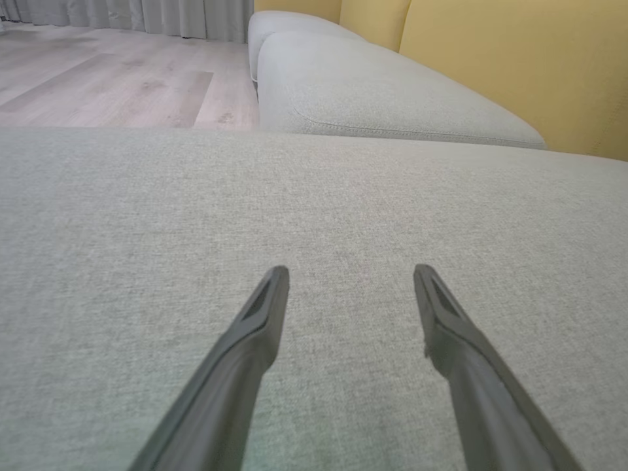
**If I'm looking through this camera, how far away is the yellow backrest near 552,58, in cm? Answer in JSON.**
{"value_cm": 66.2}

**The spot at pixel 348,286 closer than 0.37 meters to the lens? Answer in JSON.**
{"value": true}

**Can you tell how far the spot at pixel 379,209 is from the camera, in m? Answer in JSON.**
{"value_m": 0.214}

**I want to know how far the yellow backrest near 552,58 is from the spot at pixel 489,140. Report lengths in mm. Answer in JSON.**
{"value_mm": 307}

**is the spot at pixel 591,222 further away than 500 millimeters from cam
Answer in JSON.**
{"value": false}

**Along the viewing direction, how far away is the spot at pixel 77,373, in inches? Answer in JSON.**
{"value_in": 4.6}

